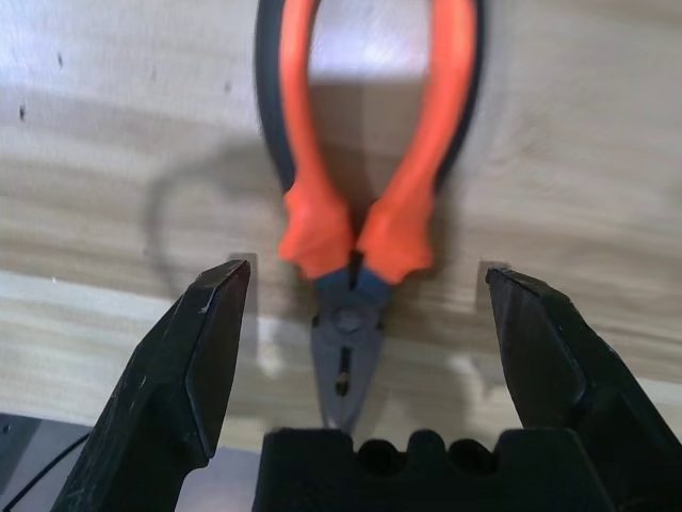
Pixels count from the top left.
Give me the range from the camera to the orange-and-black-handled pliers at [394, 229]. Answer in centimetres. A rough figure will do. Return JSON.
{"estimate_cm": 12}

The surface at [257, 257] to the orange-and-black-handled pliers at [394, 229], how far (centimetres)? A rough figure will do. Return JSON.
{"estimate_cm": 5}

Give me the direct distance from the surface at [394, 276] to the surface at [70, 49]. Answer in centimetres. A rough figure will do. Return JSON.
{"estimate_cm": 12}

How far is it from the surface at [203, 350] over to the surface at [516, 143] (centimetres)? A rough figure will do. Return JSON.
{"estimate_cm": 11}

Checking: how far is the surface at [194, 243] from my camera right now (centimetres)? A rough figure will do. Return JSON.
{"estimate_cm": 14}

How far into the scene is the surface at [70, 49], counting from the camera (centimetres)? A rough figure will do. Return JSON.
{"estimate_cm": 12}

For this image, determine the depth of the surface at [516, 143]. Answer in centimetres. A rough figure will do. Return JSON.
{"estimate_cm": 13}

